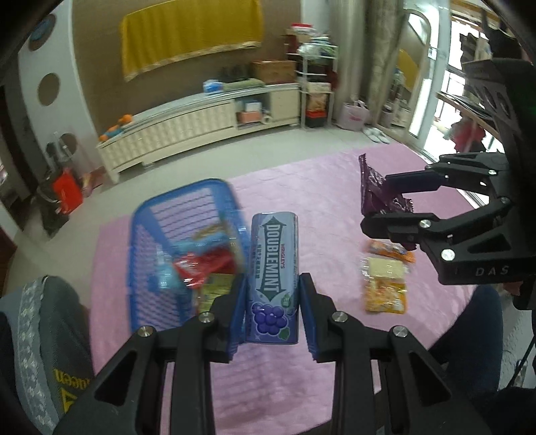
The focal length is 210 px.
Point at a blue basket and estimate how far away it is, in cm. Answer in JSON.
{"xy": [172, 216], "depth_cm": 30.3}
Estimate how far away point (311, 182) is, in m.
0.420
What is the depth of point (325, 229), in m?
0.340
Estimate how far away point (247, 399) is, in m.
0.180
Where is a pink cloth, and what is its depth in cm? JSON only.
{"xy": [274, 387], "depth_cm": 18.9}
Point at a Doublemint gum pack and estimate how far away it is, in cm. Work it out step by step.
Position in the image: (272, 274)
Edges: (248, 277), (297, 278)
Size in pixels = sqrt((297 - 248)^2 + (278 - 277)^2) = 49 px
Real size ≈ 2.7 cm
Depth = focal length * real size / size in pixels = 210 * 2.7 / 49 = 11.6 cm
